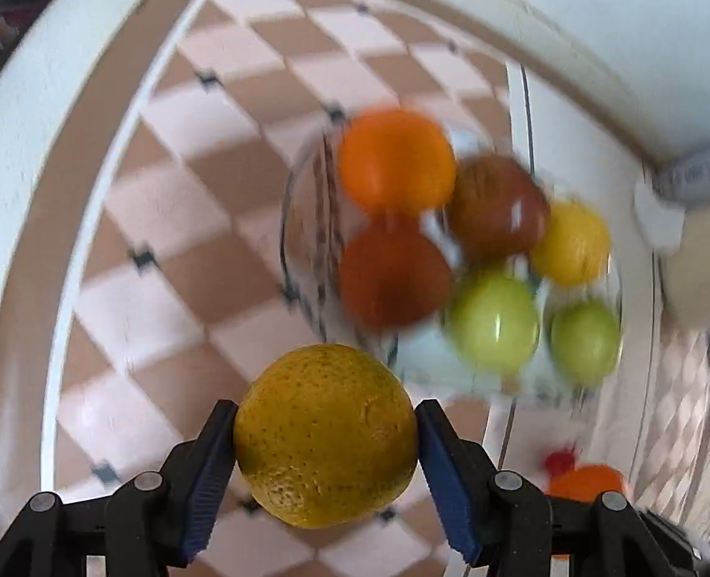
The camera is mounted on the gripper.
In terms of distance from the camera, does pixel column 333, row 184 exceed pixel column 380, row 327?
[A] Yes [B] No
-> [A]
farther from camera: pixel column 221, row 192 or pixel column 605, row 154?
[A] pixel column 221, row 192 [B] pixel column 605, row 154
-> [B]
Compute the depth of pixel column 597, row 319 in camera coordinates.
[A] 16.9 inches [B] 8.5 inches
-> [B]
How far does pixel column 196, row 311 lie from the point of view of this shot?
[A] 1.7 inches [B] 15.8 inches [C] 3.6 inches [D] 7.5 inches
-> [D]
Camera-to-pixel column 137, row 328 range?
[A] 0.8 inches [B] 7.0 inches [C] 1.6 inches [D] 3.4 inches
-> [B]
